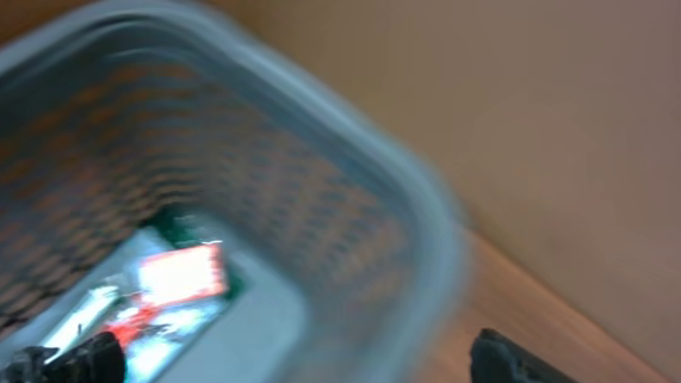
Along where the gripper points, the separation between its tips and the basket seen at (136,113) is 26.1 cm.
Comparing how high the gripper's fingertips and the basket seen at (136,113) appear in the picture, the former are lower.
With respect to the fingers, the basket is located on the left.
